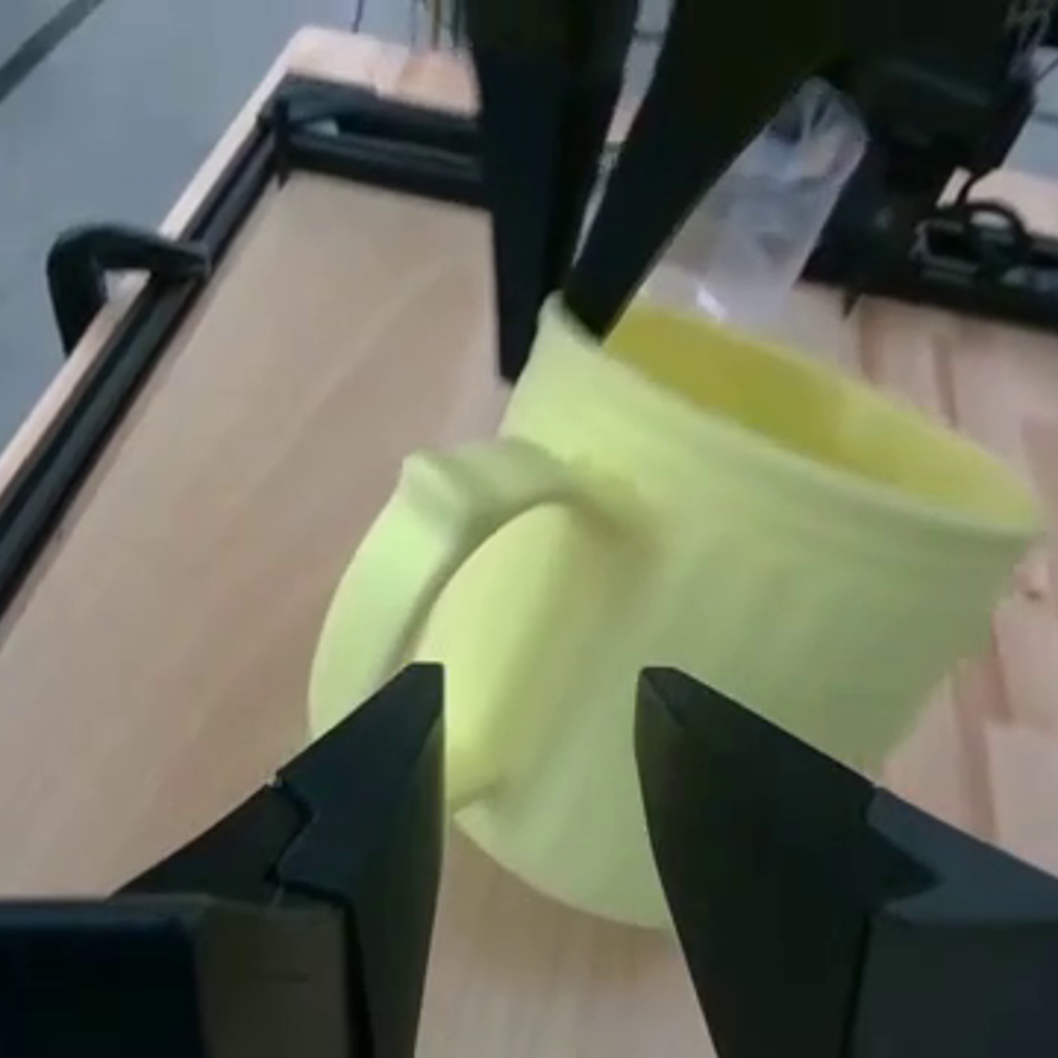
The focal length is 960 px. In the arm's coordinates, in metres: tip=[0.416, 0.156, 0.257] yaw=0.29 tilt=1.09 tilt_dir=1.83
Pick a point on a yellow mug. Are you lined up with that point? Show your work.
Yellow mug: pixel (721, 518)
Spot straight below the gripper: (480, 982)
Offset right in the image ≈ 0.023 m
Offset up in the image ≈ 0.025 m
Image right, in the arm's axes = (cos(yaw), sin(yaw)) = (cos(0.29), sin(0.29)) = (0.958, 0.286)
Image up, in the arm's axes = (-sin(yaw), cos(yaw)) = (-0.286, 0.958)
Move = offset right · image right + offset up · image up = 0.023 · (0.958, 0.286) + 0.025 · (-0.286, 0.958) = (0.015, 0.031) m
New position = tip + move = (0.416, 0.156) + (0.015, 0.031) = (0.431, 0.187) m
Distance to move = √(0.015² + 0.031²) = 0.034 m
Lined up (within 0.02 m)? 0.034 ≥ 0.02, so no
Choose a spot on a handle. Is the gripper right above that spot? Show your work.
Handle: pixel (471, 486)
Spot straight below the gripper: (480, 982)
Offset right in the image ≈ -0.009 m
Offset up in the image ≈ 0.022 m
Image right, in the arm's axes = (cos(yaw), sin(yaw)) = (cos(0.29), sin(0.29)) = (0.958, 0.286)
Image up, in the arm's axes = (-sin(yaw), cos(yaw)) = (-0.286, 0.958)
Move = offset right · image right + offset up · image up = -0.009 · (0.958, 0.286) + 0.022 · (-0.286, 0.958) = (-0.015, 0.019) m
New position = tip + move = (0.416, 0.156) + (-0.015, 0.019) = (0.401, 0.175) m
Distance to move = √((-0.015)² + 0.019²) = 0.024 m
Lined up (within 0.02 m)? 0.024 ≥ 0.02, so no
